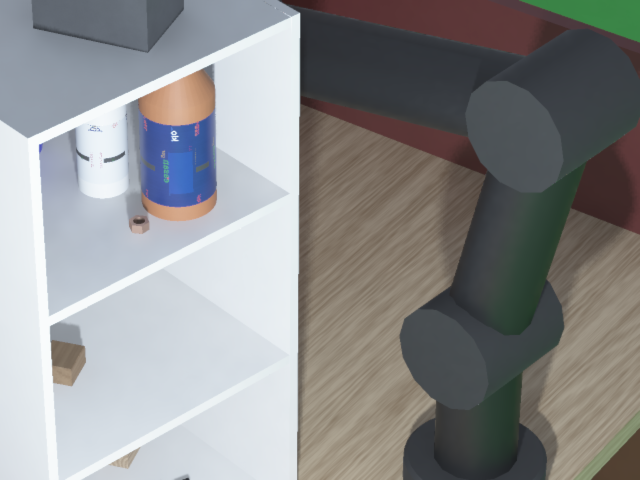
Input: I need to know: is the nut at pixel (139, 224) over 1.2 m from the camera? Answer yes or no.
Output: yes
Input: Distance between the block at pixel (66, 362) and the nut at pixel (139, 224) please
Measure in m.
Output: 0.19
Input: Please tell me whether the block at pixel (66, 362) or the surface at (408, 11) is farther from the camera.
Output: surface at (408, 11)
